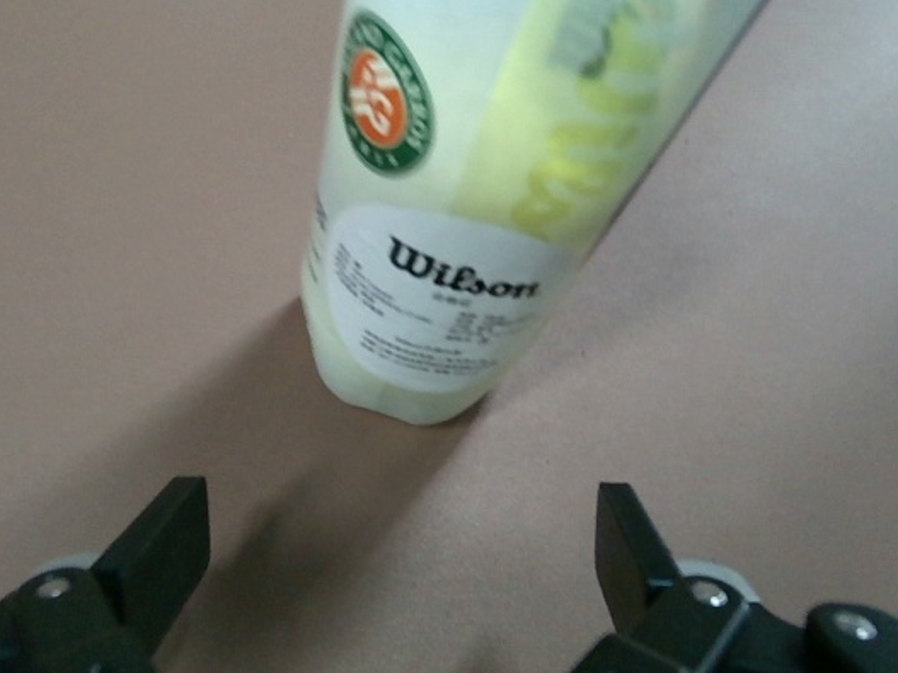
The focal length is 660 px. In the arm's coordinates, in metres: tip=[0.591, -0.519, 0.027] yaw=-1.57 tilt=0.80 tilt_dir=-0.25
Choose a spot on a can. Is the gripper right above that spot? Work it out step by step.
Can: at (440, 196)
Where the gripper would land: (384, 552)
Gap right in the image ≈ -0.009 m, after correcting for the viewing angle (in raw pixels, the point is right of the landing spot)
Gap up in the image ≈ 0.034 m
Image right, in the arm's axes = (cos(yaw), sin(yaw)) = (cos(-1.57), sin(-1.57)) = (0.001, -1.000)
Image up, in the arm's axes = (-sin(yaw), cos(yaw)) = (1.000, 0.001)
Move = gap right * image right + gap up * image up = -0.009 * (0.001, -1.000) + 0.034 * (1.000, 0.001) = (0.034, 0.009) m
Goal = tip + move = (0.591, -0.519) + (0.034, 0.009) = (0.625, -0.510) m
Length of the move = sqrt(0.034^2 + 0.009^2) = 0.035 m
Lined up (within 0.02 m)? 0.035 >= 0.02, so no
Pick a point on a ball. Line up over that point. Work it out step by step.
Ball: at (592, 111)
Where the gripper would land: (384, 552)
Gap right in the image ≈ 0.011 m
Gap up in the image ≈ 0.033 m
Image right, in the arm's axes = (cos(yaw), sin(yaw)) = (cos(-1.57), sin(-1.57)) = (0.001, -1.000)
Image up, in the arm's axes = (-sin(yaw), cos(yaw)) = (1.000, 0.001)
Move = gap right * image right + gap up * image up = 0.011 * (0.001, -1.000) + 0.033 * (1.000, 0.001) = (0.033, -0.011) m
Goal = tip + move = (0.591, -0.519) + (0.033, -0.011) = (0.624, -0.530) m
Length of the move = sqrt(0.033^2 + (-0.011)^2) = 0.035 m
Lined up already (within 0.02 m)? 0.035 >= 0.02, so no
